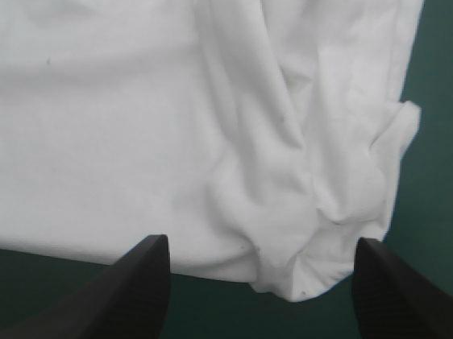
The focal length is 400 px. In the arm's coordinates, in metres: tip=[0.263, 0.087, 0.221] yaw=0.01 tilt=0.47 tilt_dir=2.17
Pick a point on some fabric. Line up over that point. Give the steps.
Fabric: at (228, 120)
Going straight down, the gripper lands at: (317, 216)
Offset right in the picture ≈ -0.062 m
Offset up in the picture ≈ 0.064 m
Picture right, in the arm's axes = (cos(yaw), sin(yaw)) = (cos(0.01), sin(0.01)) = (1.000, 0.010)
Picture up, in the arm's axes = (-sin(yaw), cos(yaw)) = (-0.010, 1.000)
Move = offset right × picture right + offset up × picture up = -0.062 × (1.000, 0.010) + 0.064 × (-0.010, 1.000) = (-0.063, 0.063) m
Target = tip + move = (0.263, 0.087) + (-0.063, 0.063) = (0.200, 0.150) m
Distance to move = √((-0.063)² + 0.063²) = 0.089 m
Lined up to begin with (within 0.02 m)? 0.089 ≥ 0.02, so no
